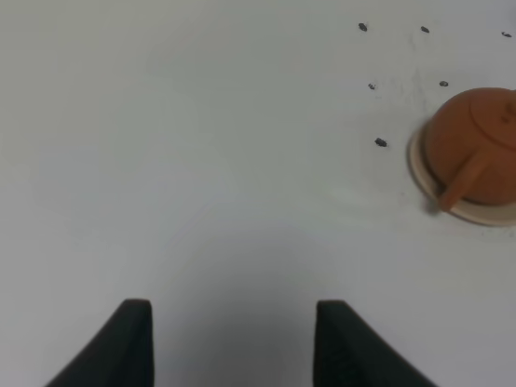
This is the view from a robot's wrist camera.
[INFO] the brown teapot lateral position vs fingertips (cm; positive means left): -16.4
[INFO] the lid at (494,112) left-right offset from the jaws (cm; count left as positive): -17.9
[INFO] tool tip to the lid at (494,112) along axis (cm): 26.4
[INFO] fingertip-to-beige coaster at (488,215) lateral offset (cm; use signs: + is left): -18.6
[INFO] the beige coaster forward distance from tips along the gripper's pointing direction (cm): 25.8
